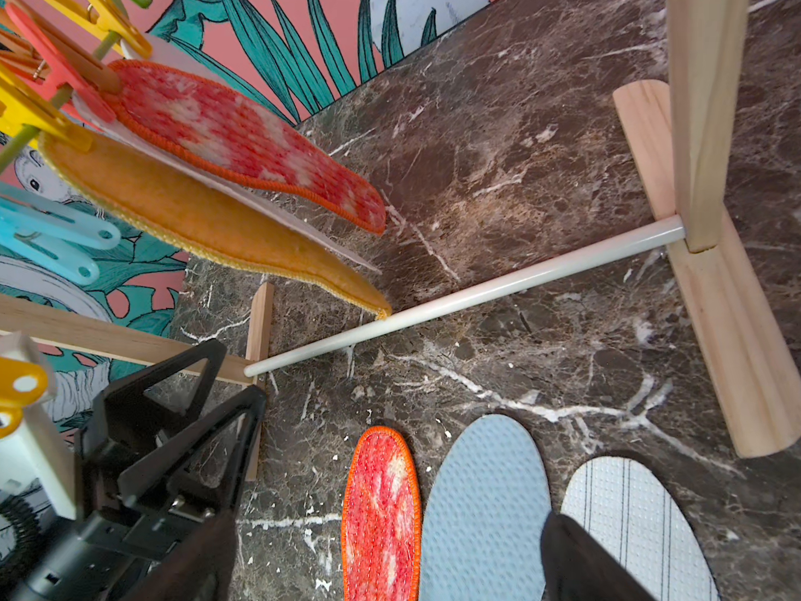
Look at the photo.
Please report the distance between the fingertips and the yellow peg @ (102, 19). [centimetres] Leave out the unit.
28.3
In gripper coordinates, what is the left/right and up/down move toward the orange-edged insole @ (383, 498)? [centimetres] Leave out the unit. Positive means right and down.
-0.2, 15.8
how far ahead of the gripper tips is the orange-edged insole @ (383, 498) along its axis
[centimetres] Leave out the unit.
13.9
